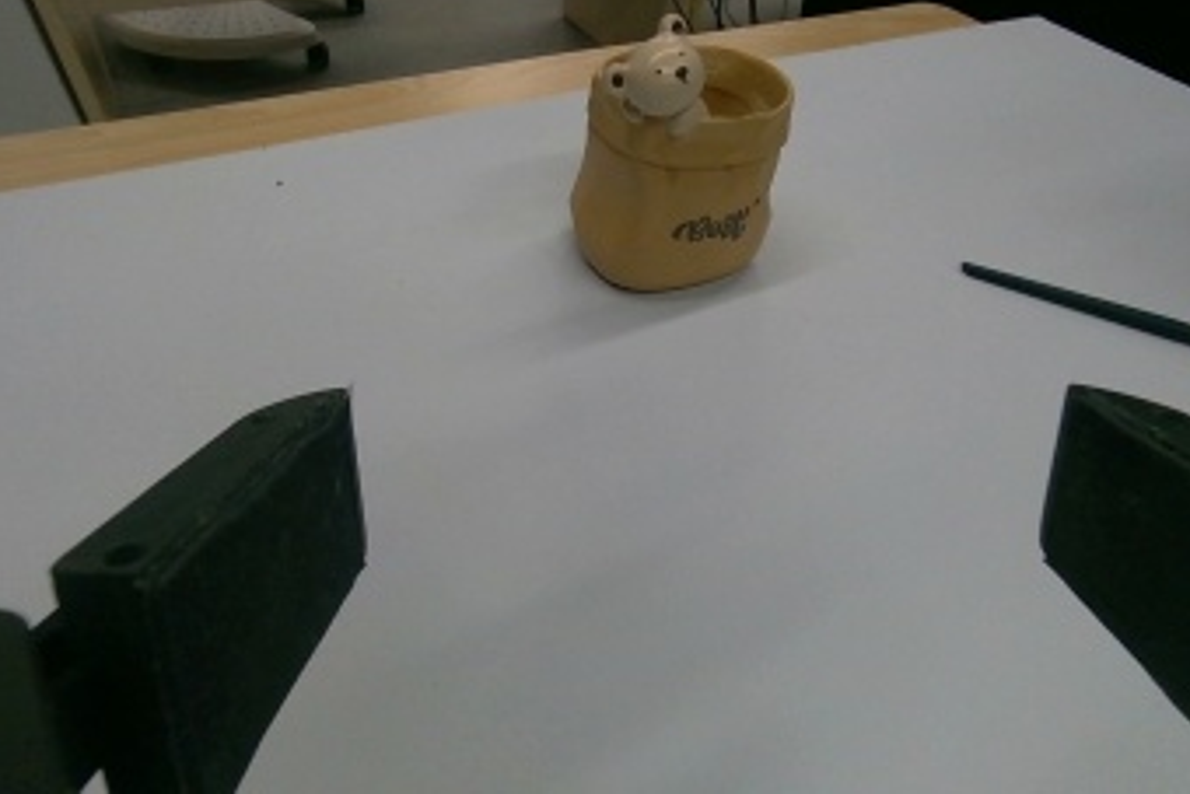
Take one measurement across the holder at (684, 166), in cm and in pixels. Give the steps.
Actual size ≈ 7.5 cm
Opposite edges: (585, 137), (773, 179)
Apparent size = √((773 − 585)² + (179 − 137)²) = 193 px
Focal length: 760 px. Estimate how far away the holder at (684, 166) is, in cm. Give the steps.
Depth = focal length × actual size / apparent size = 760 × 7.5 / 193 = 29.5 cm
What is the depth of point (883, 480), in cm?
25.7
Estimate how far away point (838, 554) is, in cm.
23.5
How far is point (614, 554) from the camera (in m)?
0.229
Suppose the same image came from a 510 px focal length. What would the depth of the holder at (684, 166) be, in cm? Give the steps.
Depth = focal length × actual size / apparent size = 510 × 7.5 / 193 = 19.8 cm
